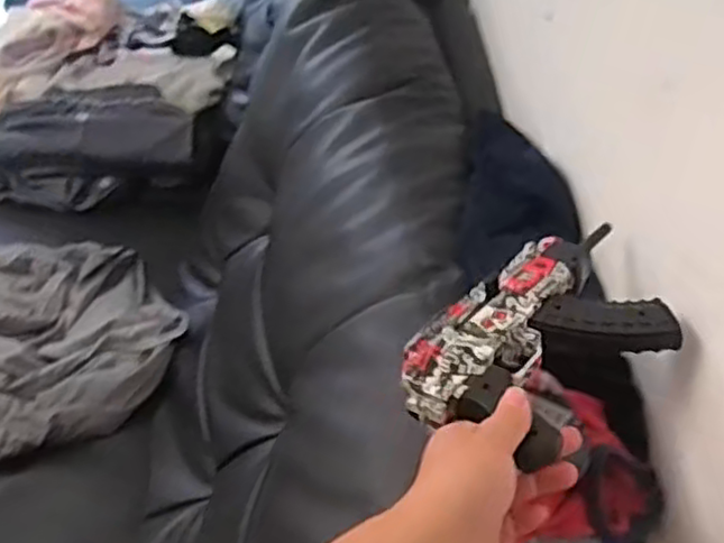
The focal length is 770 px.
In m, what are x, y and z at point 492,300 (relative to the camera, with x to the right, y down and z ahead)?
(0.094, 0.021, 0.548)

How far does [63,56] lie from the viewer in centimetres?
181.2

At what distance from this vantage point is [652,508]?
1.938ft

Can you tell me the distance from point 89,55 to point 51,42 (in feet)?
0.321

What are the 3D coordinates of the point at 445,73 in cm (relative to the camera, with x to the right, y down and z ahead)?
(11.3, -26.8, 103.0)

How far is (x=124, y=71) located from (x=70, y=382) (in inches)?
35.57

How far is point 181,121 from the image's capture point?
1.627m

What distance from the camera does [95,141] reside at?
5.166 feet

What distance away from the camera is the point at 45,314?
1.354m

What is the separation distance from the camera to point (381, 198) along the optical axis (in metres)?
0.841

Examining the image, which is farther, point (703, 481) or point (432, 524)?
point (703, 481)

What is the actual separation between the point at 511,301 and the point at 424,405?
0.112 m

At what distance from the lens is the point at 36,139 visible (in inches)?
63.60

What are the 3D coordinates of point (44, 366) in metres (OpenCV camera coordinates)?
(-0.488, 0.146, 1.200)

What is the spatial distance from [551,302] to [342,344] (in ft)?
0.837

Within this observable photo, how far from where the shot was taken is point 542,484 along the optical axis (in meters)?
0.473

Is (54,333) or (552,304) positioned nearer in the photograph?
(552,304)

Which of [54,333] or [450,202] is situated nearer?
[450,202]

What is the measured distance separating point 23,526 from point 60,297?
42.7 centimetres

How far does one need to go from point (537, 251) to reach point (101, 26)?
155.2cm

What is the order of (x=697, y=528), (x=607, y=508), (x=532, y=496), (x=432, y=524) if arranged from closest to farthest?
(x=432, y=524) < (x=532, y=496) < (x=697, y=528) < (x=607, y=508)

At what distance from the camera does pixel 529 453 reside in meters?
0.440

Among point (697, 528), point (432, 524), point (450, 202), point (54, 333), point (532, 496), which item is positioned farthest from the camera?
point (54, 333)
